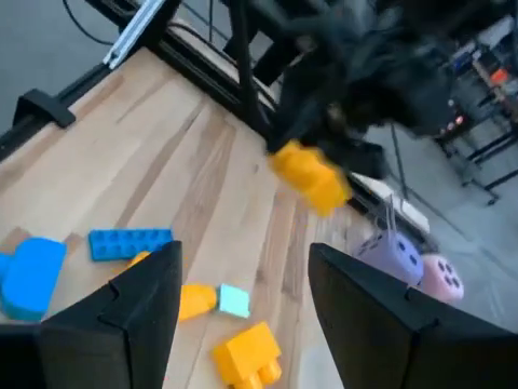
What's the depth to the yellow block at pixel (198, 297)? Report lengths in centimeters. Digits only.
36.2
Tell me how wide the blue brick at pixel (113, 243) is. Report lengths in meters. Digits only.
0.031
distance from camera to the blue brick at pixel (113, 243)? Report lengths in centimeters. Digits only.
36.5
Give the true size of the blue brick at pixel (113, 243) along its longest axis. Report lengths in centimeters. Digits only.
9.3
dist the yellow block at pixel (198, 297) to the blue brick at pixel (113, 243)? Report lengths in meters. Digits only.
0.104
